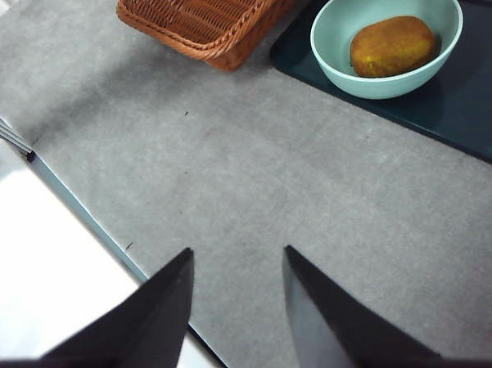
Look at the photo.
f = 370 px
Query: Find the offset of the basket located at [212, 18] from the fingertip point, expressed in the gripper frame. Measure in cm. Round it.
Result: It's 3 cm left, 8 cm up and 40 cm forward.
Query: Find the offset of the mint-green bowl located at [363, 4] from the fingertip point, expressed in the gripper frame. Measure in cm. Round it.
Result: It's 12 cm right, 9 cm up and 29 cm forward.
